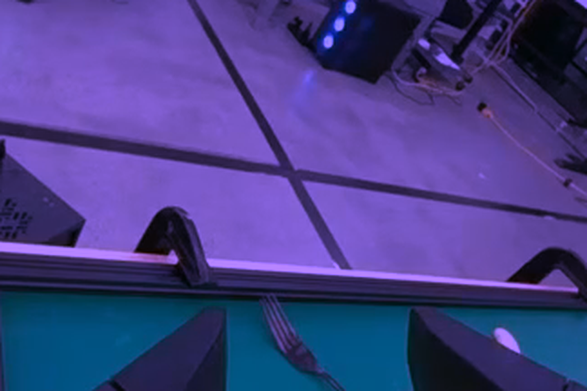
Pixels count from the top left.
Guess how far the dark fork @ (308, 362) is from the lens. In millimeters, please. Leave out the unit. 458
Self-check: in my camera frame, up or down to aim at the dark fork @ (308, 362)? down
